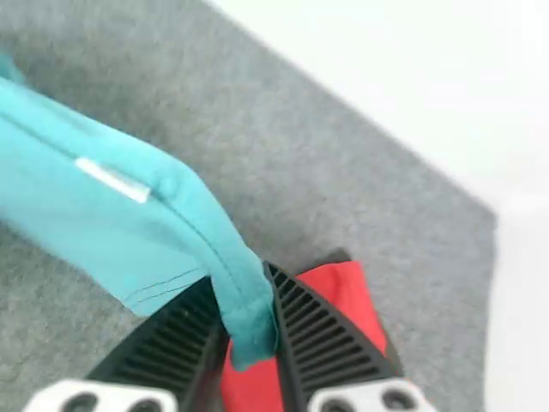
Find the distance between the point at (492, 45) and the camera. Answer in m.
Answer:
0.412 m.
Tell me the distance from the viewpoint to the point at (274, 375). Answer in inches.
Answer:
13.7 in.
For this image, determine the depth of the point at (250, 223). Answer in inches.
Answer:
16.1 in.
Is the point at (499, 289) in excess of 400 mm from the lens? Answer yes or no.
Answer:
Yes.
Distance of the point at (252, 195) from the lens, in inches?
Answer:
16.5 in.
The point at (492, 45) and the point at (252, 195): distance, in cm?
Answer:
30.1 cm.
